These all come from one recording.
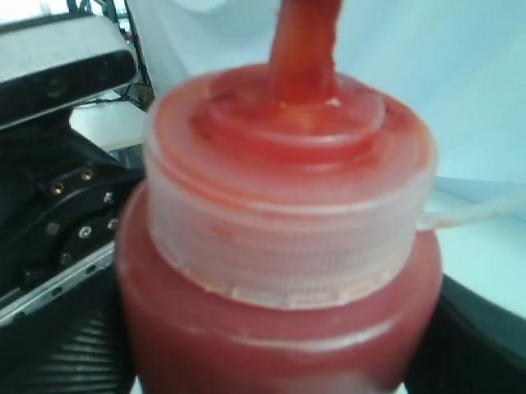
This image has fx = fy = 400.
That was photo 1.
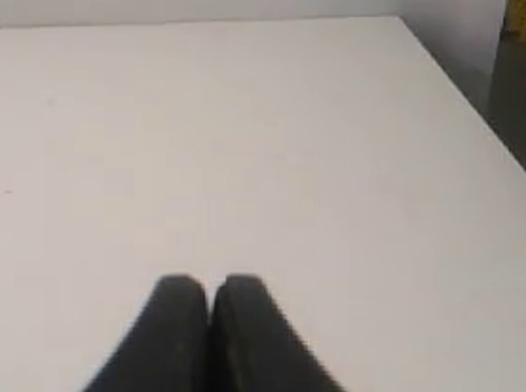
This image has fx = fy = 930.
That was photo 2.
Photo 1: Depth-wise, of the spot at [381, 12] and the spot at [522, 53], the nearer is the spot at [522, 53].
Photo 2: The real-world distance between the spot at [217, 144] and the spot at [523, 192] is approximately 18 cm.
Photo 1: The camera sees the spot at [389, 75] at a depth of 75 cm.
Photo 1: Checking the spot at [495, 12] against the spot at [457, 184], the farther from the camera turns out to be the spot at [457, 184].
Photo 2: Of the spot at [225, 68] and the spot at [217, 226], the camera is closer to the spot at [217, 226].
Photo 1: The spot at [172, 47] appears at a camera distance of 86 cm.
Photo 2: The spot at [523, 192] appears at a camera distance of 54 cm.
